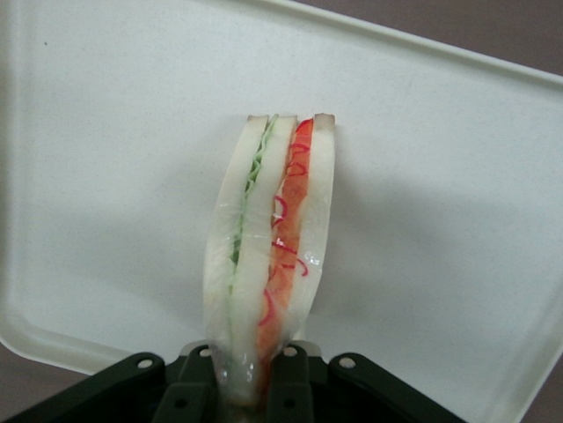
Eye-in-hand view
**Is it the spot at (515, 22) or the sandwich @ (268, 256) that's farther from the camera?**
In this photo, of the spot at (515, 22) and the sandwich @ (268, 256), the more distant one is the spot at (515, 22).

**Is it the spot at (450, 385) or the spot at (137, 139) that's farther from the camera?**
In this photo, of the spot at (450, 385) and the spot at (137, 139), the more distant one is the spot at (450, 385).

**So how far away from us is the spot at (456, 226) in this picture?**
Looking through the camera, the spot at (456, 226) is about 8.2 inches away.

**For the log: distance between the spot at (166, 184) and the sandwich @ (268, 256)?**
The Euclidean distance from the spot at (166, 184) to the sandwich @ (268, 256) measures 4.7 inches.

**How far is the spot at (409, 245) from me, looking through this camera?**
The spot at (409, 245) is at a depth of 8.4 inches.

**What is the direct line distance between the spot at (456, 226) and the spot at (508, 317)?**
The straight-line distance between the spot at (456, 226) and the spot at (508, 317) is 3.0 inches.

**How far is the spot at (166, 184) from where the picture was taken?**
The distance between the lens and the spot at (166, 184) is 8.5 inches.

